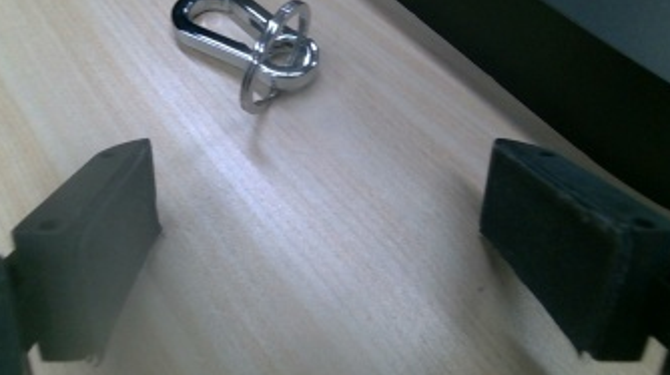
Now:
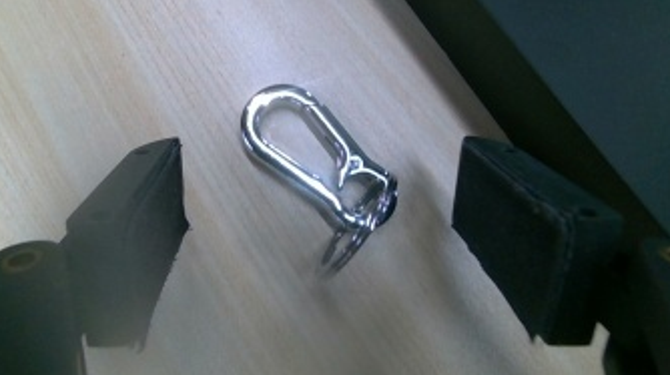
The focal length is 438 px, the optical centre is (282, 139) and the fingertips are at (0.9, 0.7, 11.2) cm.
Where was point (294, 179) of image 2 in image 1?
[221, 56]
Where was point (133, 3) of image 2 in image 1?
out of view
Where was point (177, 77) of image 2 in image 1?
out of view
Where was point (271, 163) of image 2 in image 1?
[199, 46]
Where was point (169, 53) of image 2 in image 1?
out of view
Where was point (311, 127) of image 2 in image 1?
[237, 20]
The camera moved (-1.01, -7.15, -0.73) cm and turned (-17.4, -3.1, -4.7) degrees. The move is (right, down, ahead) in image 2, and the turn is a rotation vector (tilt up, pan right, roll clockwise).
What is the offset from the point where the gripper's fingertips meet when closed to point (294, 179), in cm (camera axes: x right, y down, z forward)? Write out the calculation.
In image 1: (221, 56)
Lens distortion: small
Corrected for the turn = (221, 56) rotated by (17.4, 3.1, 4.7) degrees = (253, -99)
Parallax in y = -99 - 179 = -278 px
Pixels from centre = -99 - 139 = -238 px
Depth = (focal length * move down - pixels from centre * move ahead) / parallax = (438 * (-7.15) - (-238) * (-0.73)) / (-278) = (-3131.7 - 173.74) / (-278) = -3305.44 / (-278) = 11.9 cm
Right of the camera = (x - centre x) * depth / focal length = (294 - 282) * 11.9 / 438 = 0.3 cm
Down from the camera = (y - centre y) * depth / focal length = (179 - 139) * 11.9 / 438 = 1.1 cm
From the fingertips = (right, down, depth) - fingertips = (0.3, 1.1, 11.9) - (0.9, 0.7, 11.2) = (-0.6, 0.4, 0.7) cm
Would closing now pinch that exact spot? maybe
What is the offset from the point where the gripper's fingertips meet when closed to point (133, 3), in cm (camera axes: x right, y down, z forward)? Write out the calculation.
In image 1: out of view, so can't triangulate
Depth ≈ 13.5 cm
Right of the camera = (x - centre x) * depth / focal length = (133 - 282) * 13.5 / 438 = -4.6 cm
Down from the camera = (y - centre y) * depth / focal length = (3 - 139) * 13.5 / 438 = -4.2 cm
From the fingertips = (right, down, depth) - fingertips = (-4.6, -4.2, 13.5) - (0.9, 0.7, 11.2) = (-5.5, -4.9, 2.3) cm
Would closing now pinch that exact spot? no
